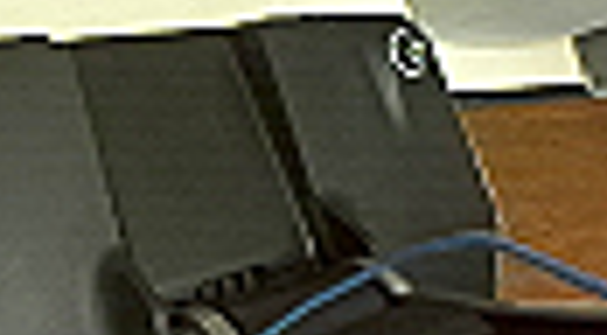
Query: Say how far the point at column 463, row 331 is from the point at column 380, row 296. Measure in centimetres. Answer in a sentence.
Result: I'd say 9cm.
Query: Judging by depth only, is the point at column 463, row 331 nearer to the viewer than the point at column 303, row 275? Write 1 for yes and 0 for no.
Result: 1
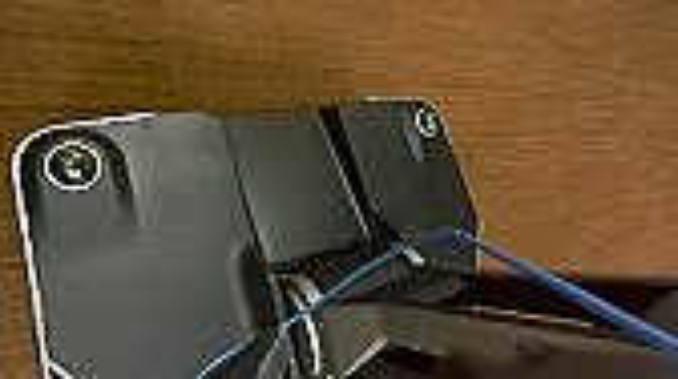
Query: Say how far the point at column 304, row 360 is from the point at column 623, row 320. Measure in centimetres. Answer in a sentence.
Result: I'd say 32cm.
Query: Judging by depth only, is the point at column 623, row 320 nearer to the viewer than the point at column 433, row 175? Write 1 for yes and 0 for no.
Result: 1
